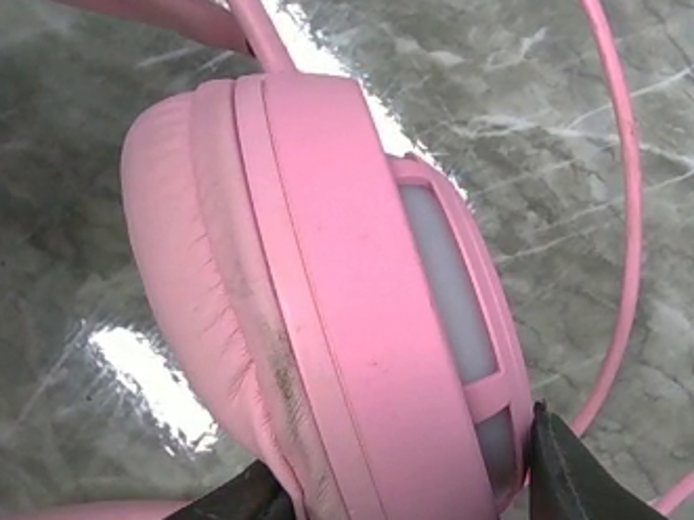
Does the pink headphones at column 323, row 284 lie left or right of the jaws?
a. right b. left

b

